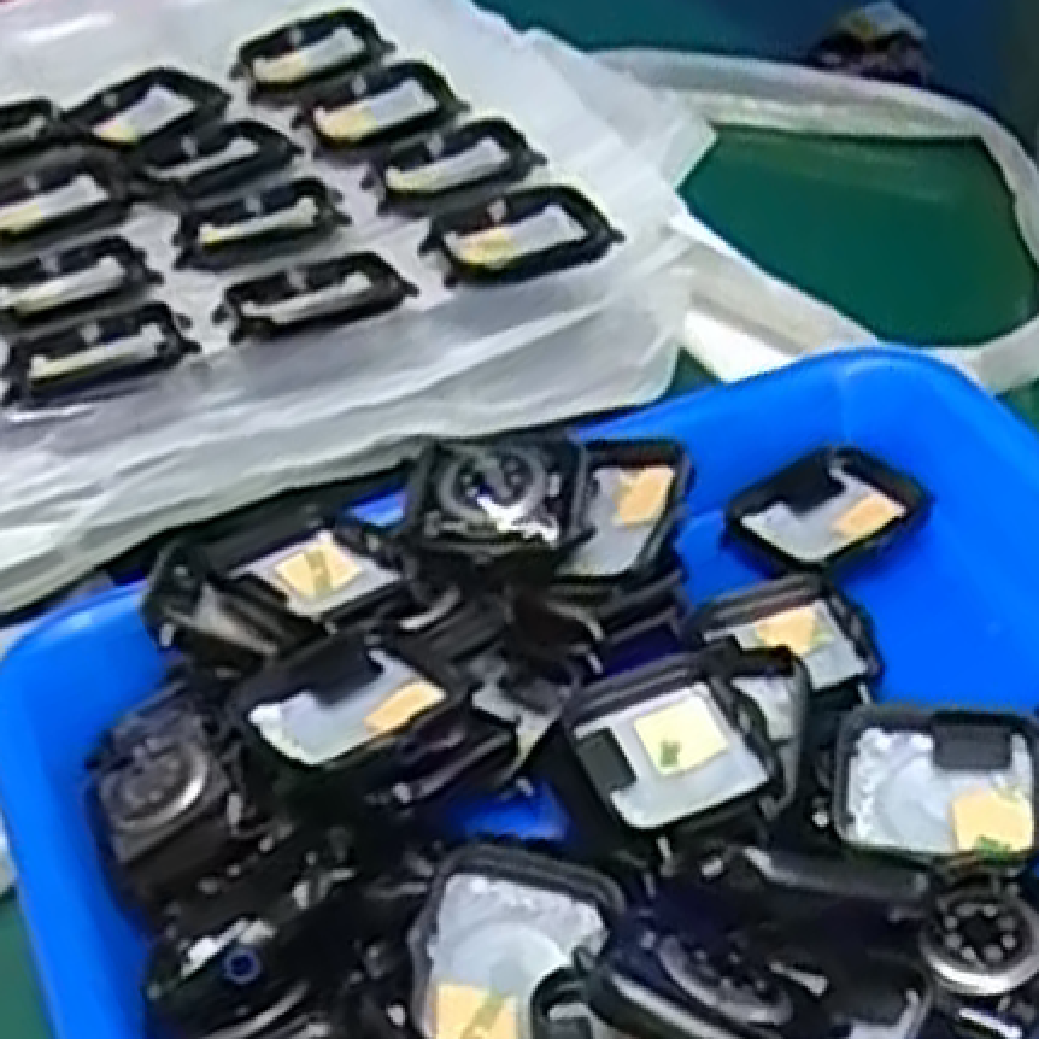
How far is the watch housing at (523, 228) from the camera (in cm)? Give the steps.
Endpoints: (425, 251), (596, 206)
Real size ≈ 4.7 cm
Size in the image = sqrt((596 - 425)^2 + (251 - 206)^2) = 177 px
Focal length ≈ 1790 px
Distance from the camera = focal length * real size / size in the image = 1790 * 4.7 / 177 = 47.5 cm
